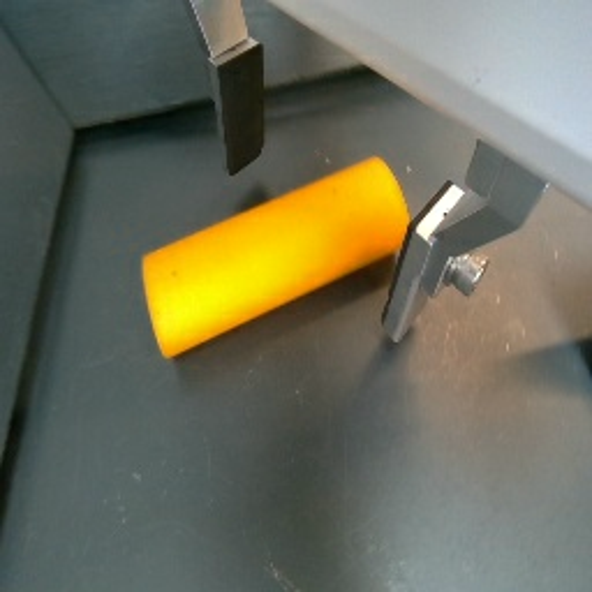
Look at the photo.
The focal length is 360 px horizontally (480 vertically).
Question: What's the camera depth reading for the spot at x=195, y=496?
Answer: 11.8 centimeters

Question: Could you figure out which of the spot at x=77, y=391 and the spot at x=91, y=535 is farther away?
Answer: the spot at x=77, y=391

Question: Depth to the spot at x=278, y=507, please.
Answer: 11.5 centimeters

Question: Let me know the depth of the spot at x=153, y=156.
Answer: 19.2 centimeters

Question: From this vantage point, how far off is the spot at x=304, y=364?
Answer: 13.5 centimeters

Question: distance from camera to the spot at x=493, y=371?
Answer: 13.0 centimeters

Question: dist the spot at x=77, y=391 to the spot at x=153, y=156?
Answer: 10.1 centimeters

